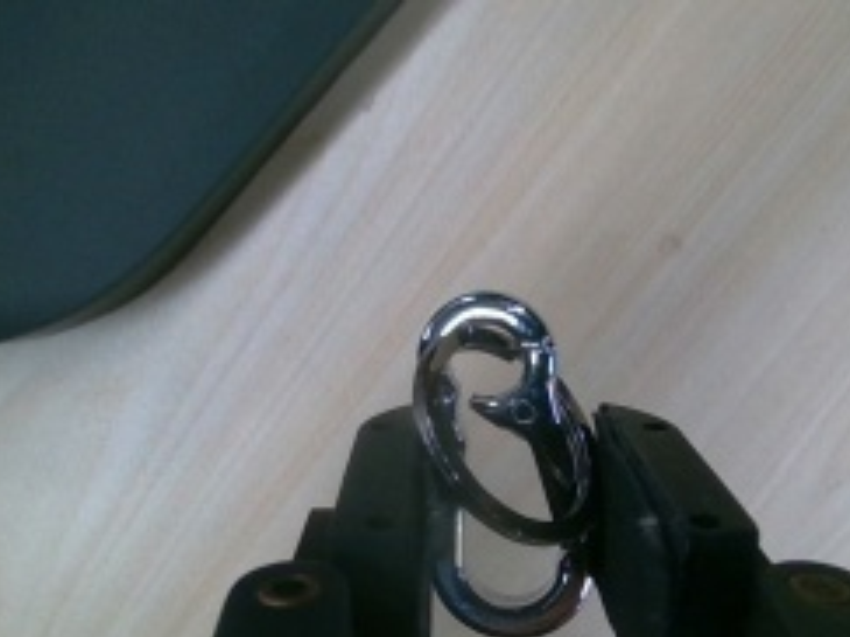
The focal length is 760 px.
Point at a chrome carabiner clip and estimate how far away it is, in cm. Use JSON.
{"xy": [484, 323], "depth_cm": 9.4}
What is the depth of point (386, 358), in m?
0.197
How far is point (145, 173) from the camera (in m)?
0.184
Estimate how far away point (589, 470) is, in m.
0.096
